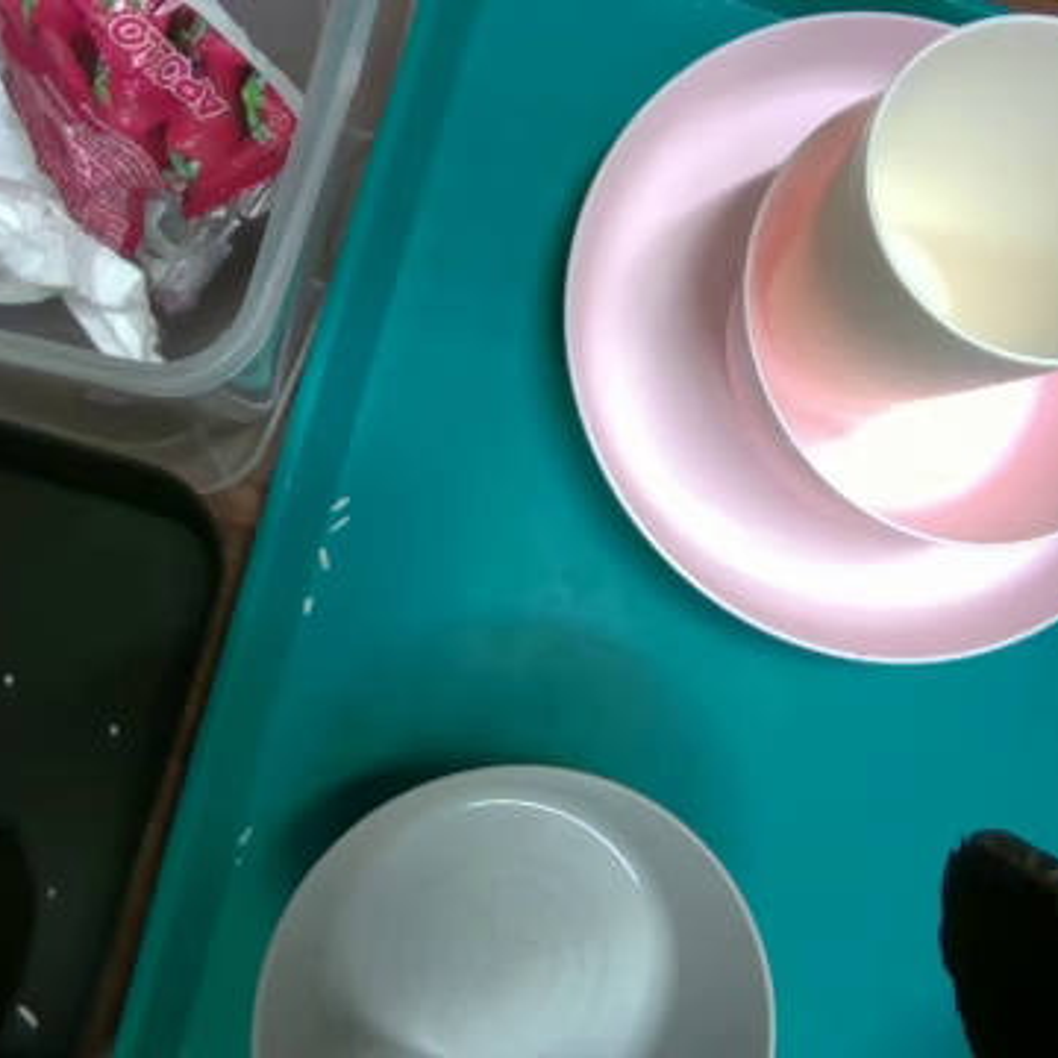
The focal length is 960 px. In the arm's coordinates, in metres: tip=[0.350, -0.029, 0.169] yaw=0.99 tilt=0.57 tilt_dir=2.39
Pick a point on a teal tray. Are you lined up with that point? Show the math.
Teal tray: pixel (506, 642)
Spot straight below the gripper: (424, 718)
Gap right in the image ≈ 0.023 m
Gap up in the image ≈ 0.021 m
Image right, in the arm's axes = (cos(yaw), sin(yaw)) = (cos(0.99), sin(0.99)) = (0.549, 0.836)
Image up, in the arm's axes = (-sin(yaw), cos(yaw)) = (-0.836, 0.549)
Move = gap right · image right + gap up · image up = 0.023 · (0.549, 0.836) + 0.021 · (-0.836, 0.549) = (-0.005, 0.031) m
New position = tip + move = (0.350, -0.029) + (-0.005, 0.031) = (0.345, 0.002) m
Length of the move = √((-0.005)² + 0.031²) = 0.031 m
Lined up (within 0.02 m)? 0.031 ≥ 0.02, so no
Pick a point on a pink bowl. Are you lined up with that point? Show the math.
Pink bowl: pixel (997, 465)
Spot straight below the gripper: (424, 718)
Gap right in the image ≈ 0.167 m
Gap up in the image ≈ 0.074 m
Image right, in the arm's axes = (cos(yaw), sin(yaw)) = (cos(0.99), sin(0.99)) = (0.549, 0.836)
Image up, in the arm's axes = (-sin(yaw), cos(yaw)) = (-0.836, 0.549)
Move = gap right · image right + gap up · image up = 0.167 · (0.549, 0.836) + 0.074 · (-0.836, 0.549) = (0.030, 0.180) m
New position = tip + move = (0.350, -0.029) + (0.030, 0.180) = (0.380, 0.151) m
Length of the move = √(0.030² + 0.180²) = 0.182 m
Lined up (within 0.02 m)? 0.182 ≥ 0.02, so no
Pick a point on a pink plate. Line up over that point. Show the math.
Pink plate: pixel (880, 598)
Spot straight below the gripper: (424, 718)
Gap right in the image ≈ 0.128 m
Gap up in the image ≈ 0.035 m
Image right, in the arm's axes = (cos(yaw), sin(yaw)) = (cos(0.99), sin(0.99)) = (0.549, 0.836)
Image up, in the arm's axes = (-sin(yaw), cos(yaw)) = (-0.836, 0.549)
Move = gap right · image right + gap up · image up = 0.128 · (0.549, 0.836) + 0.035 · (-0.836, 0.549) = (0.041, 0.126) m
New position = tip + move = (0.350, -0.029) + (0.041, 0.126) = (0.391, 0.097) m
Length of the move = √(0.041² + 0.126²) = 0.133 m
Lined up already (within 0.02 m)? 0.133 ≥ 0.02, so no
